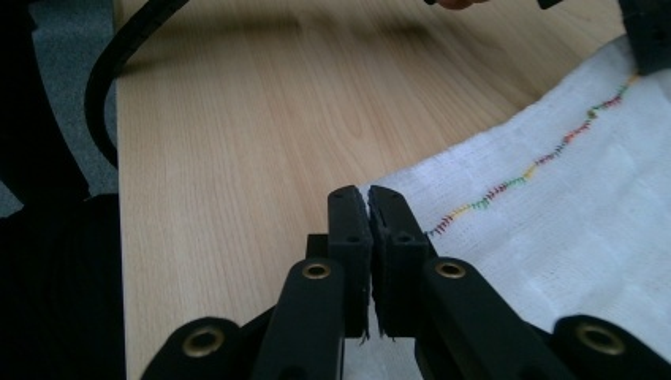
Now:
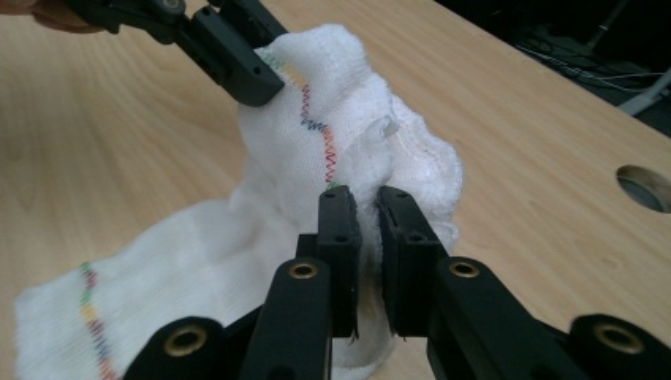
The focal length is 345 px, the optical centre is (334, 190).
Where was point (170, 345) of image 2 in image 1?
on the gripper
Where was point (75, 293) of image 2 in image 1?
hidden
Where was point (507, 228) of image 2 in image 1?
out of view
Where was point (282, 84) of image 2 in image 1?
moved
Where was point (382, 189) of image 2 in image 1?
moved
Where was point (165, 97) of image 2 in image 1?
[503, 90]
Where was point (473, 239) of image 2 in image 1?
out of view
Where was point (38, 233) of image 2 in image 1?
hidden
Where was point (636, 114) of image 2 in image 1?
out of view
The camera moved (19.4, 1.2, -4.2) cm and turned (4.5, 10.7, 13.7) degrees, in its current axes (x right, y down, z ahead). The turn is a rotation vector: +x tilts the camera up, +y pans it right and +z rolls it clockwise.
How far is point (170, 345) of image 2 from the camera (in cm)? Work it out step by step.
In image 1: it moves with the camera, so can't triangulate
Estimated depth ≈ 5.4 cm
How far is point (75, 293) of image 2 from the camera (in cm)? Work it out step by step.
In image 1: hidden, so can't triangulate
Estimated depth ≈ 18.7 cm
